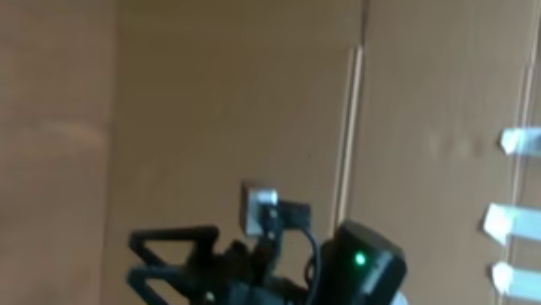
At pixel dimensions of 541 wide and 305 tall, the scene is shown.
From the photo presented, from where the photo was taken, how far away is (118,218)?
1141 millimetres

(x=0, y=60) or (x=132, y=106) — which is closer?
(x=0, y=60)

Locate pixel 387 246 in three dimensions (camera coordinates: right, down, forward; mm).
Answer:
(100, 79, 508)

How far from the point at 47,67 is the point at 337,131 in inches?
19.47

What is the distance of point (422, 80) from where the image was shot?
1.076 m

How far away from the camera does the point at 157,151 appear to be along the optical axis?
1.129 meters

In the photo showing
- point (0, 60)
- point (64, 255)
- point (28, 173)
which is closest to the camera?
point (0, 60)

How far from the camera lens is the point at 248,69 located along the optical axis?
43.37 inches

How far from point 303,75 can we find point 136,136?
0.327m

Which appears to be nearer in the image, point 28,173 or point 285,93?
point 28,173

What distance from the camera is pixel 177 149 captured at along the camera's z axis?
1.126 metres

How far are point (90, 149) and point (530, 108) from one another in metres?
0.796

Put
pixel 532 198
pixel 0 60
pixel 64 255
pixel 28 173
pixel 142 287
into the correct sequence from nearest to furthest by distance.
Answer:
pixel 142 287, pixel 0 60, pixel 28 173, pixel 64 255, pixel 532 198

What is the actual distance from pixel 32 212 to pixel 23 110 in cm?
15.4

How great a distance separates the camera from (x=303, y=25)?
108.4cm

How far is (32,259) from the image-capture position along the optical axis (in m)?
0.911

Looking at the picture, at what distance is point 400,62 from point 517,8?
235mm

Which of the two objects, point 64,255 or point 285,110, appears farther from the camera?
point 285,110

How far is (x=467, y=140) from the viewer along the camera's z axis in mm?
1081

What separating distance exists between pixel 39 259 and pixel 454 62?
762 mm

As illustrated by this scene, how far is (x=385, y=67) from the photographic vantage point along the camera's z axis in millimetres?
1078

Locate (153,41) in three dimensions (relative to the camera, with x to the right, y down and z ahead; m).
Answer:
(-0.212, -0.202, 1.114)

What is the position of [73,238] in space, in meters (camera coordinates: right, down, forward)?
(-0.325, 0.143, 1.030)
